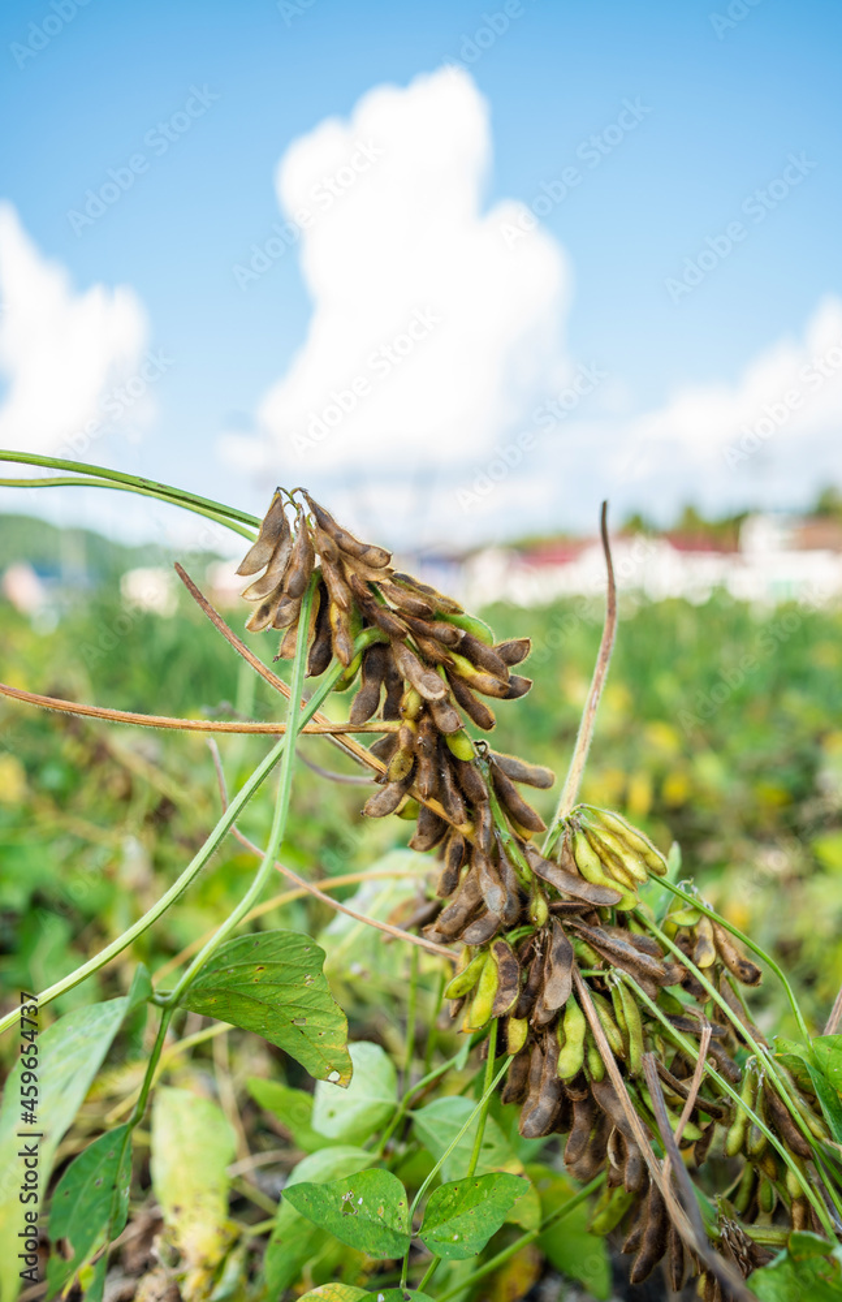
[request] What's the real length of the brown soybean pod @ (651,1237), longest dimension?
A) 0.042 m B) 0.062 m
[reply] A) 0.042 m
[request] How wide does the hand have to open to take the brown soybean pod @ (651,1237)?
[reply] 0.010 m
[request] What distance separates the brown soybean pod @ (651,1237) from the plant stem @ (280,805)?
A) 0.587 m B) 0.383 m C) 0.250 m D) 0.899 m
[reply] C) 0.250 m
